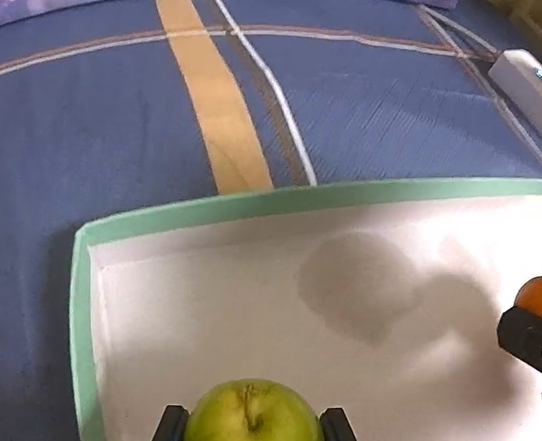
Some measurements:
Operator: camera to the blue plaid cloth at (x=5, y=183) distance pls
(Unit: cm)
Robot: approximately 16.7 cm
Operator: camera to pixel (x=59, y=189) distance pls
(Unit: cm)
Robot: approximately 17.0 cm
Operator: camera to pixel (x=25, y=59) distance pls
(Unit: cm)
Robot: approximately 21.7 cm
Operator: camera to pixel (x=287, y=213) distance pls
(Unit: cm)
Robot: approximately 16.7 cm
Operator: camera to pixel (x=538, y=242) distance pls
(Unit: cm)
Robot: approximately 21.4 cm
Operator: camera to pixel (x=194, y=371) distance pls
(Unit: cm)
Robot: approximately 14.0 cm
